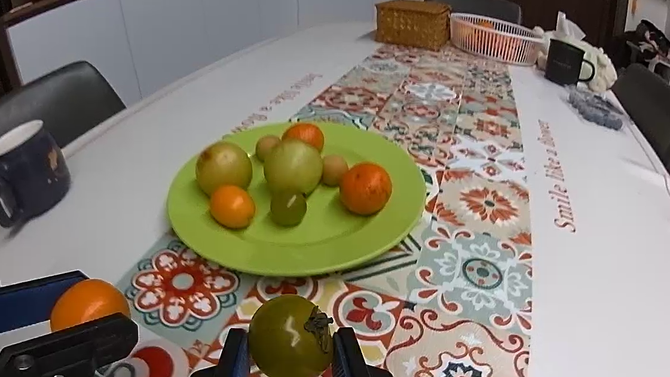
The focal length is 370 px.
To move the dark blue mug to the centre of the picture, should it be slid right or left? right
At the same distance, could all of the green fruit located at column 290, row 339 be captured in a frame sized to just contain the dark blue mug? yes
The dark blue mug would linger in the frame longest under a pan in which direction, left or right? left
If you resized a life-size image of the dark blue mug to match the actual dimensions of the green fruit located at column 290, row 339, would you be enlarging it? no
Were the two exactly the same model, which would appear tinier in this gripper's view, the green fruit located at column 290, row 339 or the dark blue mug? the dark blue mug
